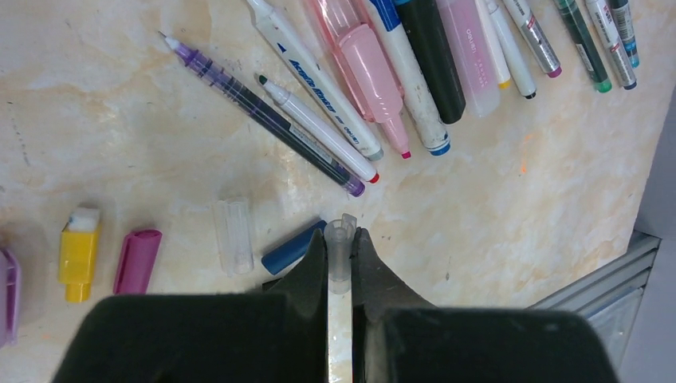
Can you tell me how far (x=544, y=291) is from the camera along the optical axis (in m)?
0.355

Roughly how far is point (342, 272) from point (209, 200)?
0.089 metres

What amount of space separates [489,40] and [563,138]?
131 millimetres

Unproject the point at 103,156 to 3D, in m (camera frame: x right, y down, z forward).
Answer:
(-0.102, -0.015, 0.144)

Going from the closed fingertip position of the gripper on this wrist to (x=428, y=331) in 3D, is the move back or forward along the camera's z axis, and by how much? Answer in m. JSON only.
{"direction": "back", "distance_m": 0.117}

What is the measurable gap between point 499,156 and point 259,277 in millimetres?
190

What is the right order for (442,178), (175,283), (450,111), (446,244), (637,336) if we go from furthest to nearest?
(637,336)
(446,244)
(442,178)
(450,111)
(175,283)

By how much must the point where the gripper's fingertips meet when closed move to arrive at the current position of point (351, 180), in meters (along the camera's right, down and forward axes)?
(0.004, -0.025, 0.044)

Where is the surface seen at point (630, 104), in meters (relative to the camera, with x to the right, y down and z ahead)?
(0.264, -0.079, 0.313)

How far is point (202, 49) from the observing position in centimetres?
14.8

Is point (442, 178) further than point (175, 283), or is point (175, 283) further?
point (442, 178)

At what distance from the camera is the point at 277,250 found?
19.2 centimetres

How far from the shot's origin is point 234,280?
0.627 feet

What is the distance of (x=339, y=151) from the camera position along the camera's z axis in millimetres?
184

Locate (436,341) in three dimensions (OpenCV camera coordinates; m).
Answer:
(0.009, 0.014, 0.032)

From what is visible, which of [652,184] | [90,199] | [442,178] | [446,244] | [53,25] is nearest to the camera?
[53,25]

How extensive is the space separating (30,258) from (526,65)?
28.9 centimetres

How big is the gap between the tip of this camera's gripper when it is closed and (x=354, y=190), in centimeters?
5.2

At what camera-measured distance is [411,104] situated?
0.192 m

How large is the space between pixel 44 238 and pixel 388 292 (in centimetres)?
15.2

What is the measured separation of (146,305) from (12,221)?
154mm

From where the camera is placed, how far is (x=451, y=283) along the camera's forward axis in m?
0.280

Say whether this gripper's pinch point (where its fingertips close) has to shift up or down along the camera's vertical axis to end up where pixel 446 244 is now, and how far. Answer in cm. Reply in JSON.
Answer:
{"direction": "down", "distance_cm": 2.1}

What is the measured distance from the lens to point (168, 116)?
0.150m

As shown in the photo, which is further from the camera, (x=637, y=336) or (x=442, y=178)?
(x=637, y=336)

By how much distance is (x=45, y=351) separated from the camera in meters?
0.160
